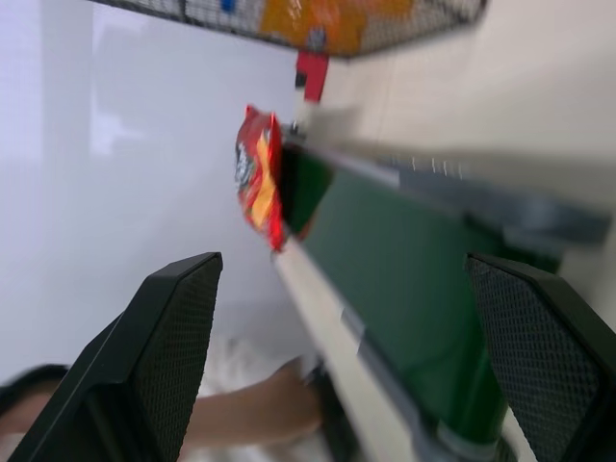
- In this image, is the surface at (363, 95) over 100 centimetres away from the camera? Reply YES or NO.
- NO
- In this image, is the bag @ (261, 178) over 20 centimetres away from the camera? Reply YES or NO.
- YES
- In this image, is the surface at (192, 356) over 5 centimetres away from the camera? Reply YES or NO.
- YES
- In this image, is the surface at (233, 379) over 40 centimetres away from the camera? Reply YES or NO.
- YES
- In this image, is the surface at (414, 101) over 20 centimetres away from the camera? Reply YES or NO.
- YES
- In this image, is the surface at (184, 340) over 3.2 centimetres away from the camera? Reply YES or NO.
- YES
